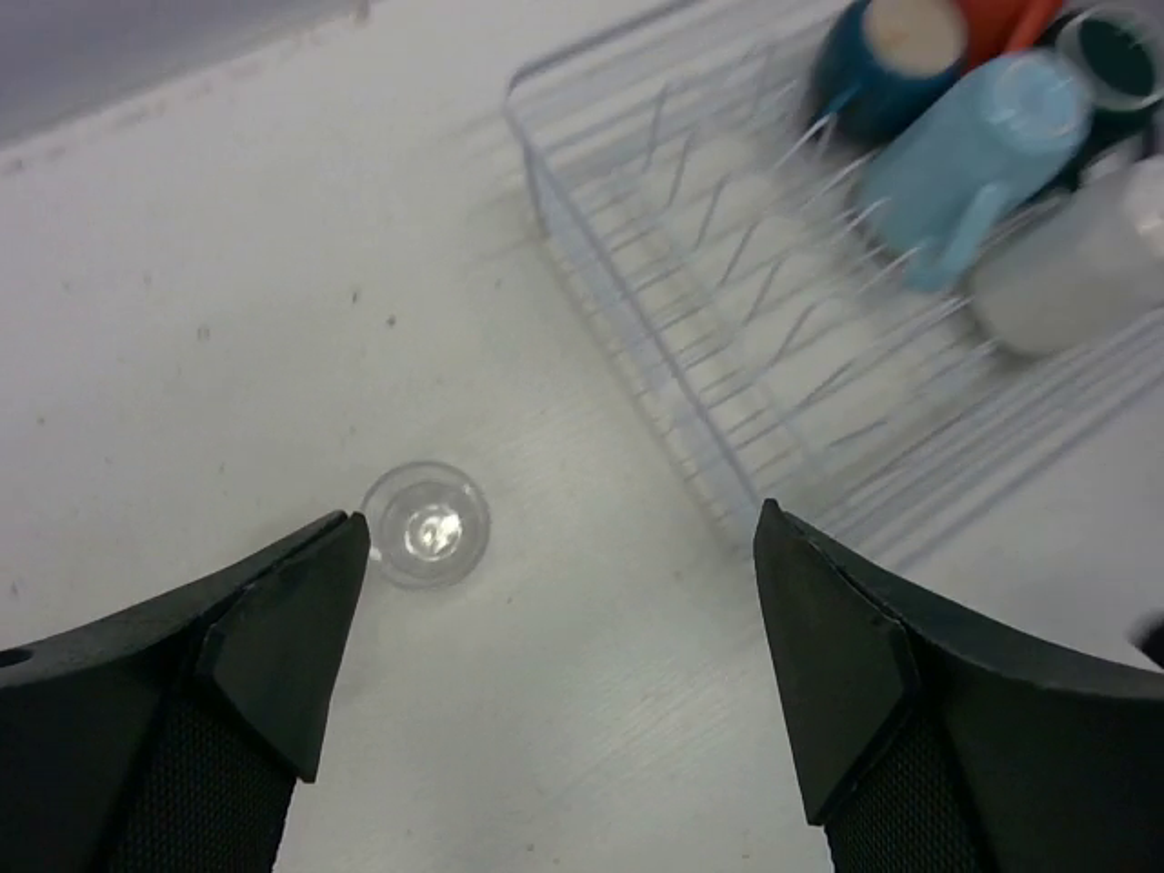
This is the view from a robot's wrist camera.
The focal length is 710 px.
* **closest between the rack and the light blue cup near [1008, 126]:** light blue cup
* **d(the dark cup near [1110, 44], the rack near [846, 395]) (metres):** 0.250
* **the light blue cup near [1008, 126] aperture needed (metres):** 0.072
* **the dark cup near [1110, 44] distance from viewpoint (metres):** 0.412
